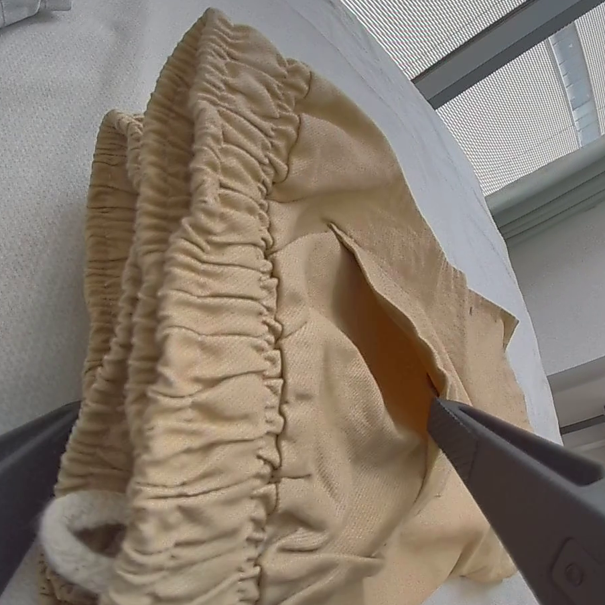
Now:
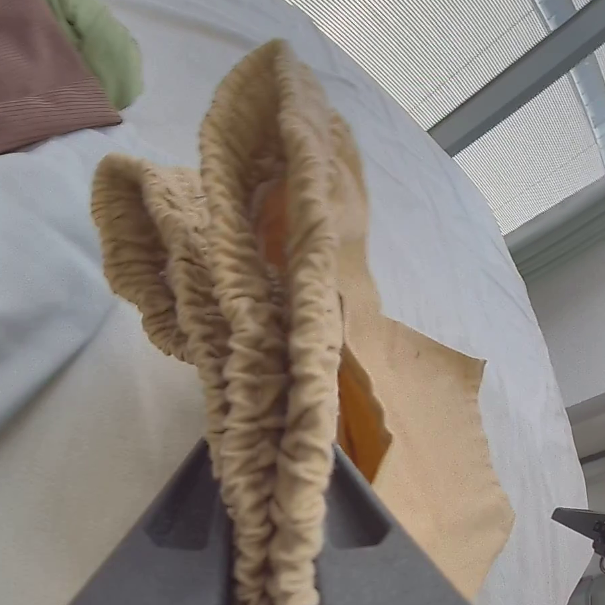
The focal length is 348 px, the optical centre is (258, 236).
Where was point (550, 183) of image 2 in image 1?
[532, 147]
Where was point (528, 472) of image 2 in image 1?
hidden
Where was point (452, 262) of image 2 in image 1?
[440, 198]
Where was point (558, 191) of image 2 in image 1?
[539, 157]
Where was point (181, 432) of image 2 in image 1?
out of view
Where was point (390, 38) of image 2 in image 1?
out of view
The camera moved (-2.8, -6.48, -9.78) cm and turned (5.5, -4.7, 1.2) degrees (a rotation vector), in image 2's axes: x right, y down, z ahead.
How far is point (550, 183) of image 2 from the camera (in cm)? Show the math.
In image 1: (532, 147)
Lens distortion: too large to triangulate
Depth by eye ≈ 137.1 cm
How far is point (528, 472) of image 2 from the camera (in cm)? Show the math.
In image 1: hidden, so can't triangulate
Depth by eye ≈ 38.5 cm
